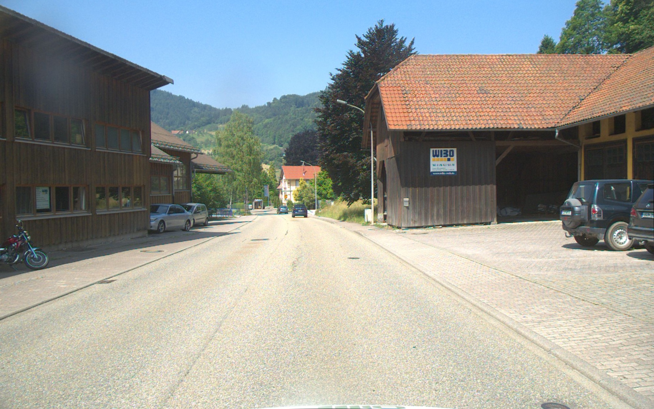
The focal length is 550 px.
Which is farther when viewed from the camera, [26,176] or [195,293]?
[26,176]

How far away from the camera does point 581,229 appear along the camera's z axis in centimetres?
1518

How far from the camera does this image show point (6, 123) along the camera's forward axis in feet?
55.8

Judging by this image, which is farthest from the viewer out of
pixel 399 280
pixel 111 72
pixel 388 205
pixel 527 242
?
pixel 388 205

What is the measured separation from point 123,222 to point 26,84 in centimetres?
745

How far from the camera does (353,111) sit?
41861mm

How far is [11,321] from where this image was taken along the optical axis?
7.89 meters

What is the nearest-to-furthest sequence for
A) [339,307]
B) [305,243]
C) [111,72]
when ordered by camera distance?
[339,307] → [305,243] → [111,72]

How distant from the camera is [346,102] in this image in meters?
41.9

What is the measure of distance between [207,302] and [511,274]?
232 inches

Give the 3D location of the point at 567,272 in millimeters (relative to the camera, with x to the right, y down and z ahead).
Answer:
(4770, 1387, 11172)

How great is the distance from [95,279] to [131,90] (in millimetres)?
14459

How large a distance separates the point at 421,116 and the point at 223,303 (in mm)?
19405

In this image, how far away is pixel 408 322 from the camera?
7.06 metres

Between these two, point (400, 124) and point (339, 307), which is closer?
point (339, 307)

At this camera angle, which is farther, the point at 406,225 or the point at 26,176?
the point at 406,225

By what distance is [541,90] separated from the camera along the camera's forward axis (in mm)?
28232

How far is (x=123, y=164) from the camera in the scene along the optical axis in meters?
23.8

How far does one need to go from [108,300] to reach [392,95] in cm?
2056

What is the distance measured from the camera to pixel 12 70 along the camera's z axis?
17.2 meters

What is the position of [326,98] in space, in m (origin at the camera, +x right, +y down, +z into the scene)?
(-0.45, -7.52, 42.39)

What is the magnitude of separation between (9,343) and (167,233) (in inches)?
834

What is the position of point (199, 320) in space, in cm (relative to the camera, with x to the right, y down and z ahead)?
(-174, 148, 719)
